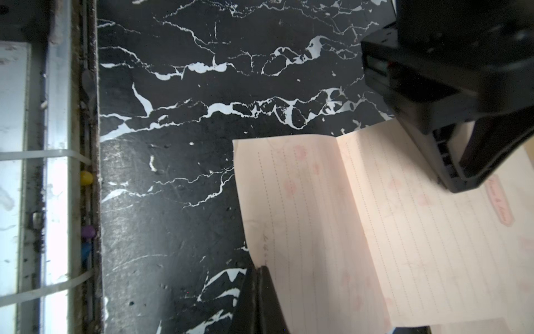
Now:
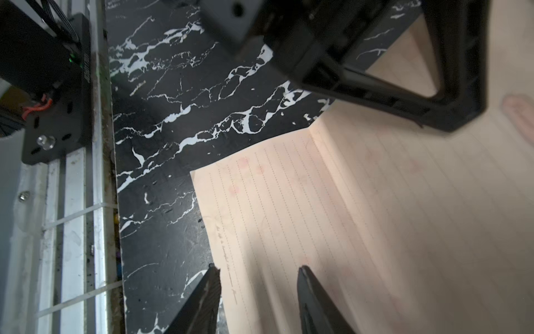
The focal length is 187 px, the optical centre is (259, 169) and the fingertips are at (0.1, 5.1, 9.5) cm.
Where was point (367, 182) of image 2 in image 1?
[385, 204]
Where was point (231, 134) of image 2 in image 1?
[272, 120]
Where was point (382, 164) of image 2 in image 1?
[400, 193]
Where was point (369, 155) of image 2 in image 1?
[392, 182]
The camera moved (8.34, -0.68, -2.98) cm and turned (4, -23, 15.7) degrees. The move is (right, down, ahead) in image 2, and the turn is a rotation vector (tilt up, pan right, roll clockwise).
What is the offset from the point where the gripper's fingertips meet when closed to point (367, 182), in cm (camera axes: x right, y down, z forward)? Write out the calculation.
In image 1: (385, 204)
Lens distortion: small
Without the rotation = (385, 204) rotated by (-4, 23, -15.7) degrees = (561, 171)
Shift in x = 561 − 367 = 194 px
Pixels from centre = 561 − 259 = 302 px
Depth = (focal length × move right − pixels from centre × move ahead) ÷ shift = (187 × 8.34 − 302 × (-2.98)) ÷ 194 = (1559.58 − (-899.96)) ÷ 194 = 2459.54 ÷ 194 = 12.7 cm
Right of the camera = (x − centre x) × depth ÷ focal length = (367 − 259) × 12.7 ÷ 187 = 7.3 cm
Down from the camera = (y − centre y) × depth ÷ focal length = (182 − 169) × 12.7 ÷ 187 = 0.9 cm
From the fingertips = (right, down, depth) − fingertips = (7.3, 0.9, 12.7) − (0.1, 5.1, 9.5) = (7.2, -4.2, 3.2) cm
If I closed now, would that point be between the fingertips? no
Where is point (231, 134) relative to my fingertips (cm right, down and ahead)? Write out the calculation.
In image 1: (272, 120)
Lens distortion: small
Without the rotation = (272, 120) rotated by (-4, 23, -15.7) degrees = (338, 117)
Shift in x = 338 − 231 = 107 px
Pixels from centre = 338 − 259 = 79 px
Depth = (focal length × move right − pixels from centre × move ahead) ÷ shift = (187 × 8.34 − 79 × (-2.98)) ÷ 107 = (1559.58 − (-235.42)) ÷ 107 = 1795 ÷ 107 = 16.8 cm
Right of the camera ≈ -2.5 cm
Down from the camera ≈ -2.9 cm
From the fingertips = (right, down, depth) − fingertips = (-2.5, -2.9, 16.8) − (0.1, 5.1, 9.5) = (-2.6, -8.0, 7.3) cm
If I closed now, would that point be between the fingertips? no
